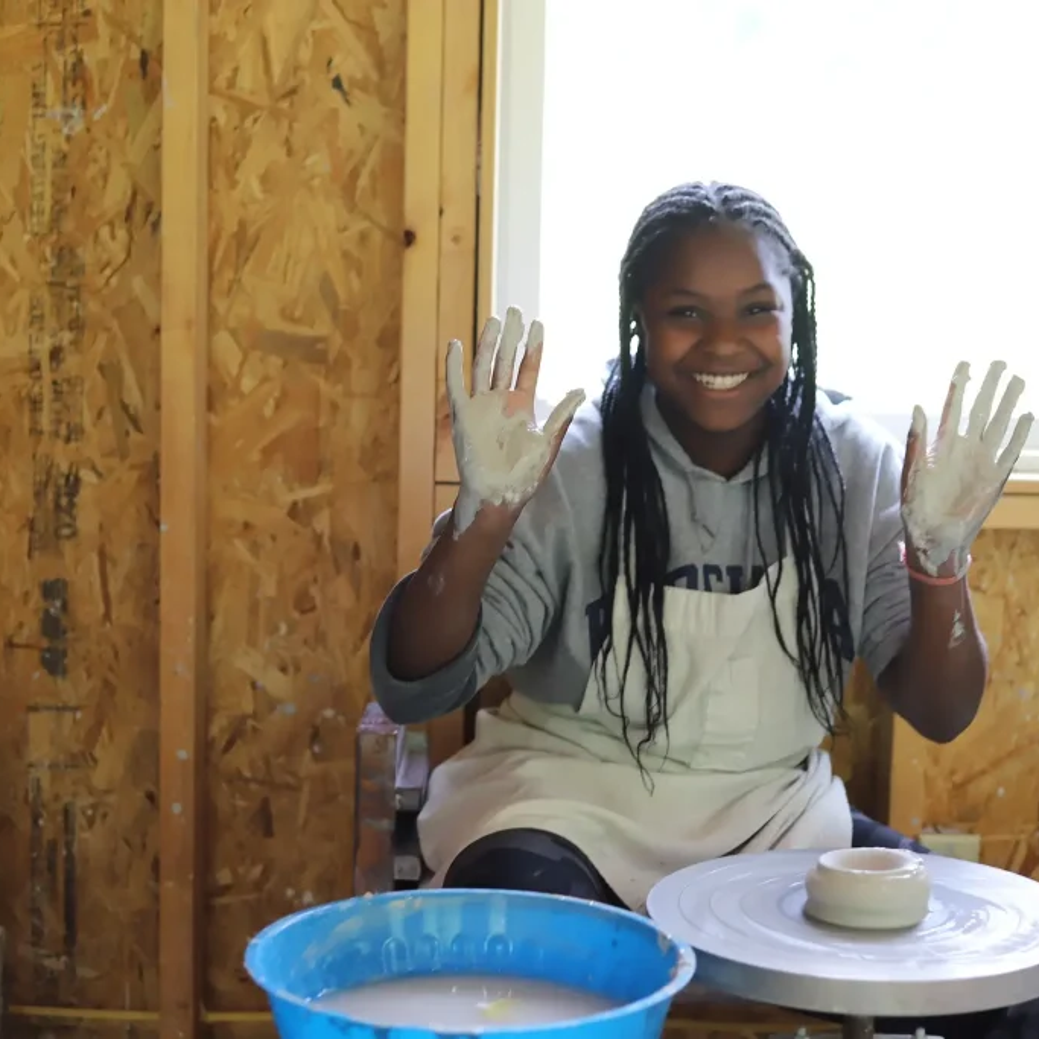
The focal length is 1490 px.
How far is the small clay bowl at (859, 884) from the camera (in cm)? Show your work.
Edges: (805, 889), (930, 889)
True size ≈ 11.9 cm
Size in the image = 930 − 805 = 125 px
Distance from the camera = focal length × true size ÷ size in the image = 1490 × 11.9 ÷ 125 = 141.8 cm
